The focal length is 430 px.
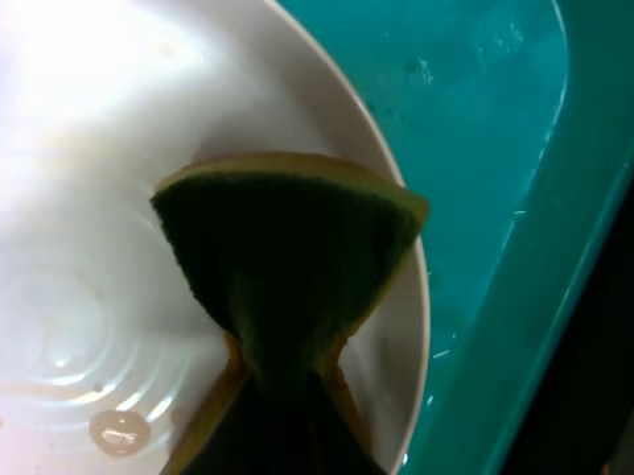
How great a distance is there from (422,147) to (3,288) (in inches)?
4.47

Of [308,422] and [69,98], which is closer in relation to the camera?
[308,422]

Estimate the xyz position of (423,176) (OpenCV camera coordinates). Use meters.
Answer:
(0.027, -0.016, 0.112)

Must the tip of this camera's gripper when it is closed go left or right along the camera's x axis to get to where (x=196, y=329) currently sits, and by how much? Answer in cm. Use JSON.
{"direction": "left", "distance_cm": 2.4}

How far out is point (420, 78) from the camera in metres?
0.107

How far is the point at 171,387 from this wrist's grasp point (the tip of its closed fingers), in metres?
0.038

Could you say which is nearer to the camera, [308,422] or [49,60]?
[308,422]

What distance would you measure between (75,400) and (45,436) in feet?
0.042

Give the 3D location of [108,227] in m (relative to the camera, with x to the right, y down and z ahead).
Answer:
(-0.053, -0.003, 0.106)

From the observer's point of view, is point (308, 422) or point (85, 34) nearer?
point (308, 422)

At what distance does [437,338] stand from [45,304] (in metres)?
0.106

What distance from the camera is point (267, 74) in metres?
0.100

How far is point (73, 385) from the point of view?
0.111m

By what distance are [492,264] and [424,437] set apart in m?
0.054

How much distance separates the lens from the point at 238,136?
0.103 meters

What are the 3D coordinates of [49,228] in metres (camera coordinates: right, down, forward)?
(-0.068, -0.002, 0.104)

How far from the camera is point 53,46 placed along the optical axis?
9.5 centimetres

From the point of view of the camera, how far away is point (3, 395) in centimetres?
10.8

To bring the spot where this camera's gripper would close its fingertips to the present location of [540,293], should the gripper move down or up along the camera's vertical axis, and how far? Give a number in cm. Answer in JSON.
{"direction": "up", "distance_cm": 2.0}

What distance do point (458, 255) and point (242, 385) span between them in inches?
2.66

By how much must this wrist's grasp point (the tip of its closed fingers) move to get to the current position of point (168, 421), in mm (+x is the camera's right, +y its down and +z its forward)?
(-33, 17, 21)

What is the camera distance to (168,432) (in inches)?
4.56

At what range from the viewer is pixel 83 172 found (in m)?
0.103

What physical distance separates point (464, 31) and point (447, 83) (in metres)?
0.013

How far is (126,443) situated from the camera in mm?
114
